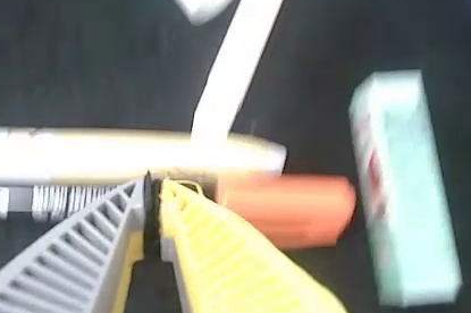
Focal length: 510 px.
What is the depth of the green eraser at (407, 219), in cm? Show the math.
Real size ≈ 7.2 cm
Edges: (381, 73), (423, 304)
Size in the image = √((423 − 381)² + (304 − 73)²) = 235 px
Distance = focal length × real size ÷ size in the image = 510 × 7.2 ÷ 235 = 15.6 cm
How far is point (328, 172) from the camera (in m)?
0.161
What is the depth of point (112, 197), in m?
0.120
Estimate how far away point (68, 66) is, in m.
0.165
